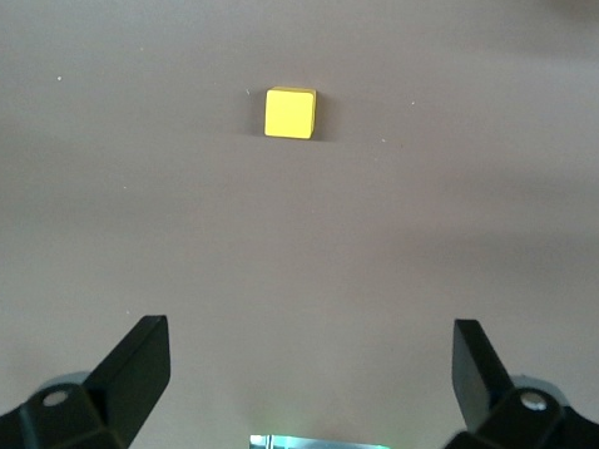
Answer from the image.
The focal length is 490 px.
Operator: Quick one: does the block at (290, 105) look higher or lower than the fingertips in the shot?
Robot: higher
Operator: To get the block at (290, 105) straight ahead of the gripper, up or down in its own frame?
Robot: up
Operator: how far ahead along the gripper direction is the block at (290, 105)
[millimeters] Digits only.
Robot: 363
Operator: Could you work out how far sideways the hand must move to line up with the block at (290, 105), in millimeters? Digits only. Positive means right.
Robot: -47
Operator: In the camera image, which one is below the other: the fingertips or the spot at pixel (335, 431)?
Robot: the spot at pixel (335, 431)
